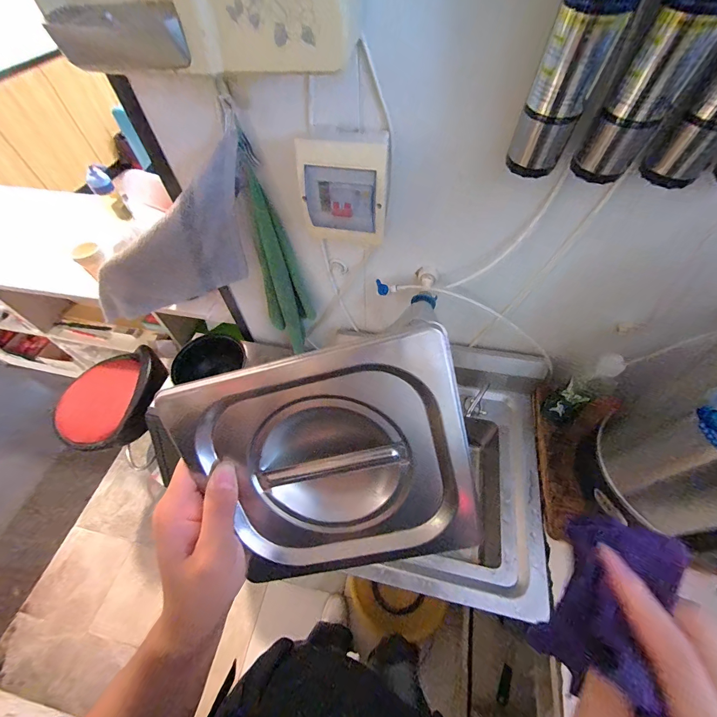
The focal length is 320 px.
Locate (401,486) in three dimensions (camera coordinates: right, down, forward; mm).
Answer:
(29, 85, 214)

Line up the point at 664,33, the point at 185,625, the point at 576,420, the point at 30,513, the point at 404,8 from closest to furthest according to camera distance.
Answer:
the point at 185,625 < the point at 664,33 < the point at 404,8 < the point at 576,420 < the point at 30,513

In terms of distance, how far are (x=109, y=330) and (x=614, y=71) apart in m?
1.855

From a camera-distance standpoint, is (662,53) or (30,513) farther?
(30,513)

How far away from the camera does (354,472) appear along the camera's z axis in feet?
0.691

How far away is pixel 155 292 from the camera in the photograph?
1.996ft

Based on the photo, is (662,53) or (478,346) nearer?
(662,53)

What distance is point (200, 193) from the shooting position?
1.666 feet

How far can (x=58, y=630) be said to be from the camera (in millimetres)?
1311

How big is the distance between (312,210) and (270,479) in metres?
0.405

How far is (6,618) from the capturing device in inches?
56.00

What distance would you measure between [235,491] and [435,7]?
1.848 ft

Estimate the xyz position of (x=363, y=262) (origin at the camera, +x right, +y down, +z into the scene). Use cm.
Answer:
(1.0, -19.3, 64.5)

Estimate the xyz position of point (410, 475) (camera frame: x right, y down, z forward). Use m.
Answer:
(0.034, 0.077, 0.212)

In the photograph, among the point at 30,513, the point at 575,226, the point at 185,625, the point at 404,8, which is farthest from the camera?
the point at 30,513

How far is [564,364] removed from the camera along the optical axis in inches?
28.62

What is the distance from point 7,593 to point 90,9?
2258 millimetres

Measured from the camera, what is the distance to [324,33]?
294mm

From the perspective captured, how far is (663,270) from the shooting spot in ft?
1.708

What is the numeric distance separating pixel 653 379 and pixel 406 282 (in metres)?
0.464

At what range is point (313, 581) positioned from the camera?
4.207 feet

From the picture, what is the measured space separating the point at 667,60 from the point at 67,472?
2.383 metres

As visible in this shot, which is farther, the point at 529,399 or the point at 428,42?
the point at 529,399
